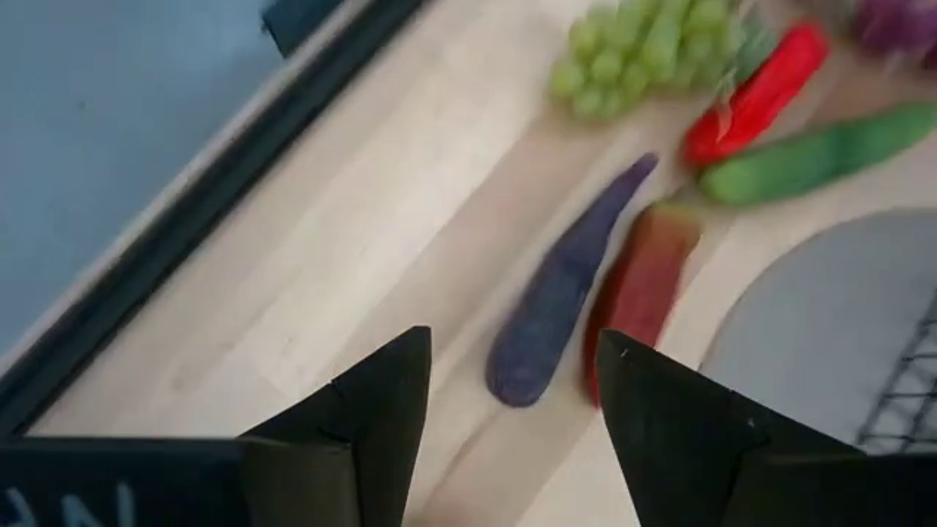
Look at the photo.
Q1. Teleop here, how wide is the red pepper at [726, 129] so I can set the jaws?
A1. ~2.7cm.

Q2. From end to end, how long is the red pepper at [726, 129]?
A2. ~11.1cm.

